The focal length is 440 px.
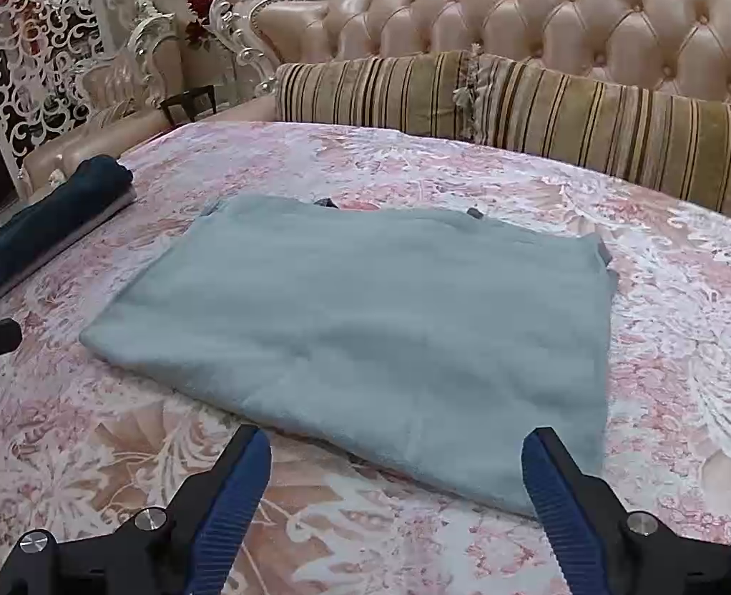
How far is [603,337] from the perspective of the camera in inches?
9.52

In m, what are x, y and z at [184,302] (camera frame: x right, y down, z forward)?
(-0.149, 0.003, 0.343)

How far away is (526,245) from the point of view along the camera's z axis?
329mm

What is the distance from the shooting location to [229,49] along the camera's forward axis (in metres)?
1.128

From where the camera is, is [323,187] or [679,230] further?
[323,187]

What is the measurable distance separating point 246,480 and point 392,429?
138 mm

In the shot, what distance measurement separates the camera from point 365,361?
0.269 meters

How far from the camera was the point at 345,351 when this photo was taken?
0.906ft

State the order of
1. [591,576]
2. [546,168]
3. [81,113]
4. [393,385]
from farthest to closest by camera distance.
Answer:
[81,113] > [546,168] > [393,385] > [591,576]

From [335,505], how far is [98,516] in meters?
0.150

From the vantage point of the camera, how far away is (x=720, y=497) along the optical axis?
15.8 cm

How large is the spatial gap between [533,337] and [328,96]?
84.2 cm

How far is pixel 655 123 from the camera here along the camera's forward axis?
0.548m

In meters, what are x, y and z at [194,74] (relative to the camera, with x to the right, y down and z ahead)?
(-0.762, -0.982, 1.669)

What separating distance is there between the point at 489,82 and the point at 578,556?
79.7 cm

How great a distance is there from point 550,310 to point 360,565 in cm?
19.4

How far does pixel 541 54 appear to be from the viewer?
747 mm

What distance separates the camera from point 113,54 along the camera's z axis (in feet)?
6.924

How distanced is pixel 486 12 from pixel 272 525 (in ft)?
3.201

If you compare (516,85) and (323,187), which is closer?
(323,187)

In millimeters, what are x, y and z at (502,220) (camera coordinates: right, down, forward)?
(115, -65, 357)

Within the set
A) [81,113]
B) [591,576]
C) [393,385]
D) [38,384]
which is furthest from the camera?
[81,113]

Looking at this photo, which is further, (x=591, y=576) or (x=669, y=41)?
(x=669, y=41)
